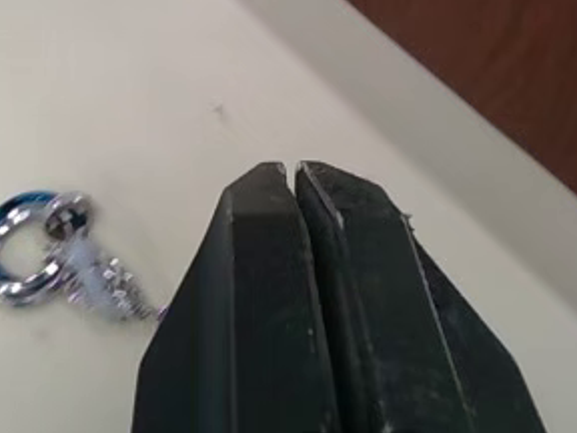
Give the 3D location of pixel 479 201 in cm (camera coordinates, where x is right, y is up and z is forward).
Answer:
(3.9, 0.4, 16.9)

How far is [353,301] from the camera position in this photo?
2.74 inches

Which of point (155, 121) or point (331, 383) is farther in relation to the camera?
point (155, 121)

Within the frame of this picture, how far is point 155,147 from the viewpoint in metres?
0.176

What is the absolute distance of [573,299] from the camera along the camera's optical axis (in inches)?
6.32

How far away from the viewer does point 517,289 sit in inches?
6.35

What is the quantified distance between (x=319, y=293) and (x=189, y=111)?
0.113 meters

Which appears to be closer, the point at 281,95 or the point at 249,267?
the point at 249,267

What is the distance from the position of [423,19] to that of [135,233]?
3.02 inches

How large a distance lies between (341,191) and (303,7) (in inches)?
4.65

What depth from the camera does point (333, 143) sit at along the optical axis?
6.89 inches

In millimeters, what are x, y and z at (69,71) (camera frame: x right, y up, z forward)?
(-53, 35, 185)

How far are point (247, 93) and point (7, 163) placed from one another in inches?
2.23

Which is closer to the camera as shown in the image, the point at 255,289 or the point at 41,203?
the point at 255,289

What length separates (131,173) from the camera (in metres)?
0.173

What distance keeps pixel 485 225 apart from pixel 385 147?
2.6cm

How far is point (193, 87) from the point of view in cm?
18.3

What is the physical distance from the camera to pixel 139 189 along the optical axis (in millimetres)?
171

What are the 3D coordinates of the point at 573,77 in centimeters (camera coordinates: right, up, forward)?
(5.2, 2.6, 14.7)

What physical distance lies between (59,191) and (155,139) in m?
0.024

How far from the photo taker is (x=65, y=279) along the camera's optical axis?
0.161m
